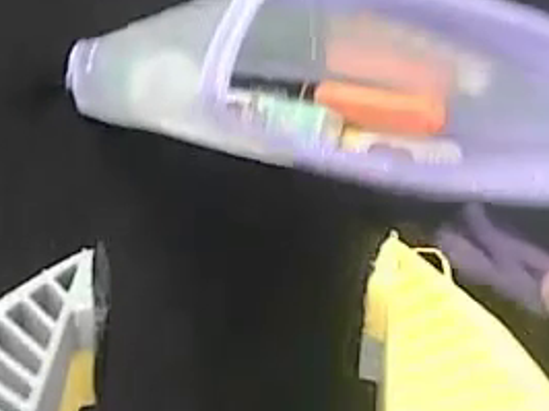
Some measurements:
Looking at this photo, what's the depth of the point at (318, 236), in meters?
0.385 m
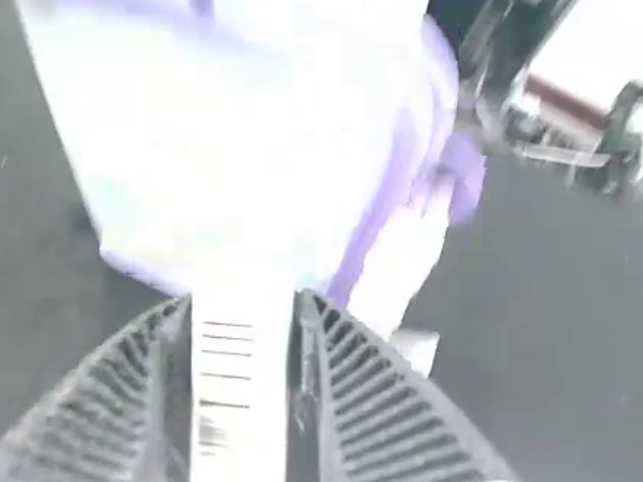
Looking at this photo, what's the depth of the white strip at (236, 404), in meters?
0.126 m
